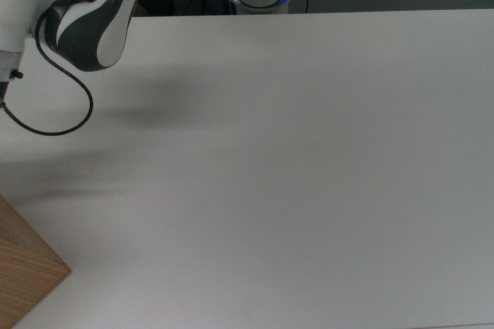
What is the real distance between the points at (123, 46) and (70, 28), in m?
0.078
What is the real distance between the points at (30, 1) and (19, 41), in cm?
6.0
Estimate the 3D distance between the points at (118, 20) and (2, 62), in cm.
16.5
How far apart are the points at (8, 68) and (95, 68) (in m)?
0.110
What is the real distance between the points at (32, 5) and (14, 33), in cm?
4.5
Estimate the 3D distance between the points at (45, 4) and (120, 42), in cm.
10.9
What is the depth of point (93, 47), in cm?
59.9
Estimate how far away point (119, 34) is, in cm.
62.7
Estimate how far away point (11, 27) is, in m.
0.550
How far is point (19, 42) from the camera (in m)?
0.573
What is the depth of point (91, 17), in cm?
59.4
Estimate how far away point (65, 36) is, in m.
0.592
